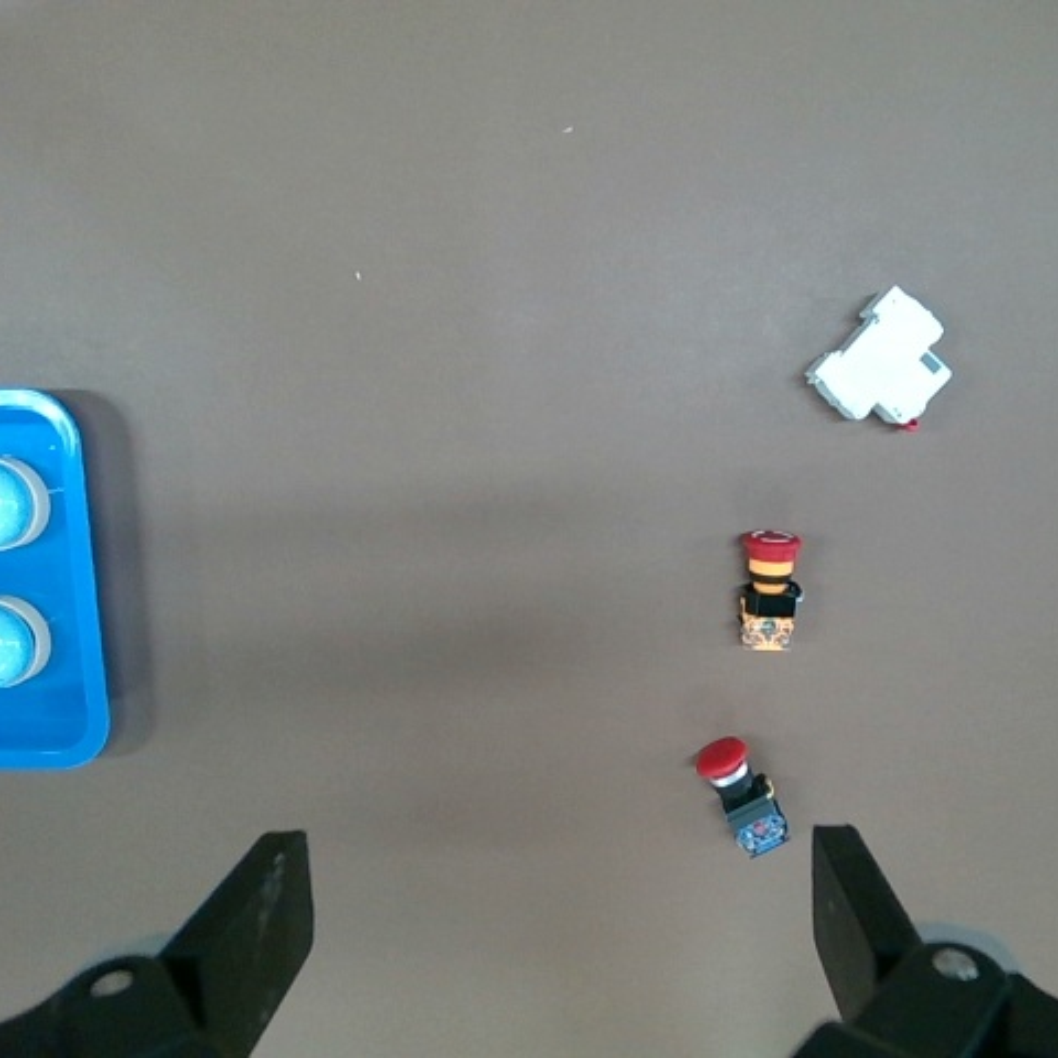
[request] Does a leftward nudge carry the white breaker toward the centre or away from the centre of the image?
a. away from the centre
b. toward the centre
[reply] b
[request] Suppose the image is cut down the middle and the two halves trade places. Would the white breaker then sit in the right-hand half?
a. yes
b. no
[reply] b
